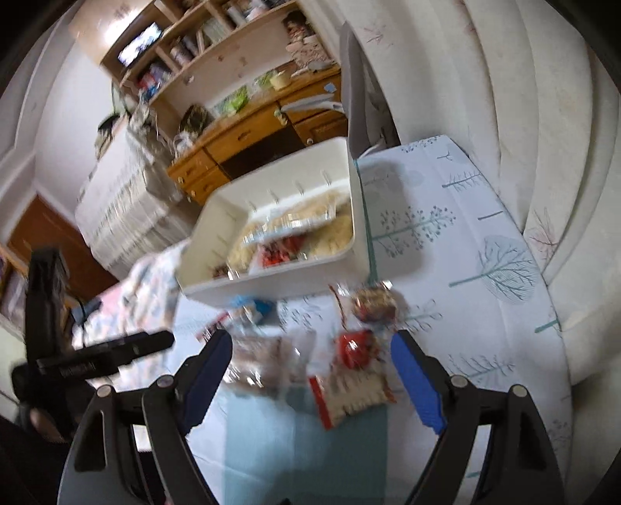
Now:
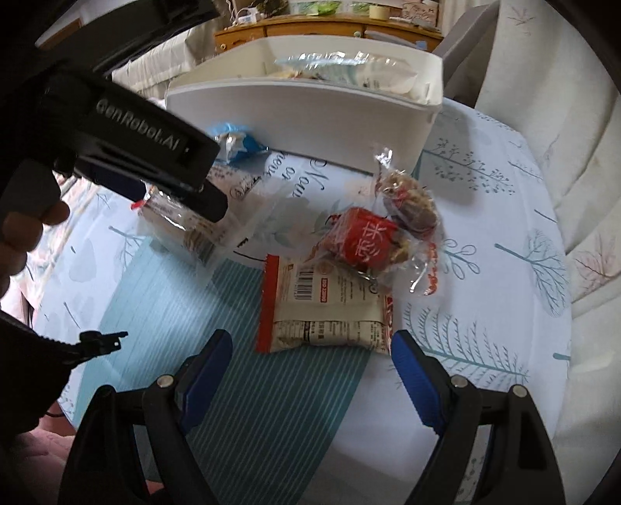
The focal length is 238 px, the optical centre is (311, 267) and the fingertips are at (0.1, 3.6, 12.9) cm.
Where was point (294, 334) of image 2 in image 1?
[341, 414]
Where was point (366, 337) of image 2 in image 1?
[378, 401]
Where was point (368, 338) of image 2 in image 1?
[378, 400]
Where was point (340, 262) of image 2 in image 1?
[346, 368]
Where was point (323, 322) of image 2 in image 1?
[351, 402]
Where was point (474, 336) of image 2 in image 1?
[453, 362]
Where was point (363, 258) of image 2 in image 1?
[356, 364]
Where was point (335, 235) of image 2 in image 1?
[337, 355]
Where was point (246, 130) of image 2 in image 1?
[252, 297]
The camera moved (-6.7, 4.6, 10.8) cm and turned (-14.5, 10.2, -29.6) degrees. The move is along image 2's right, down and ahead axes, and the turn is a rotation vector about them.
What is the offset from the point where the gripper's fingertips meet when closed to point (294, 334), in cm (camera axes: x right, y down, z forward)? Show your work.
Same point in image 1: (341, 414)
Lens distortion: too large to triangulate
Depth by eye ~ 15.0 cm
Right of the camera = (x - centre x) * depth / focal length = (294 - 311) * 15.0 / 238 = -1.1 cm
Down from the camera = (y - centre y) * depth / focal length = (334 - 267) * 15.0 / 238 = 4.2 cm
Offset = (right, down, depth) - fingertips = (-1.1, 4.2, 15.0) - (0.1, 3.6, 12.9) = (-1.2, 0.6, 2.1) cm
Between the fingers? no
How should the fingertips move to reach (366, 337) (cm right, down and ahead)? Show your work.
Same point in image 1: (378, 401)
Lens distortion: significant, but it mostly cancels in the depth
With the camera's turn undone = (378, 401) rotated by (14.5, -10.2, 29.6) degrees = (280, 335)
Shift in x = 280 - 366 = -86 px
Pixels from centre = 280 - 311 = -31 px
Depth = (focal length * move right - pixels from centre * move ahead) / shift = (238 * (-6.7) - (-31) * 10.8) / (-86) = (-1594.6 - (-334.8)) / (-86) = -1259.8 / (-86) = 14.6 cm
Right of the camera ~ 3.6 cm
Down from the camera ~ 4.5 cm
Offset = (right, down, depth) - fingertips = (3.6, 4.5, 14.6) - (0.1, 3.6, 12.9) = (3.5, 0.9, 1.7) cm
Between the fingers? maybe
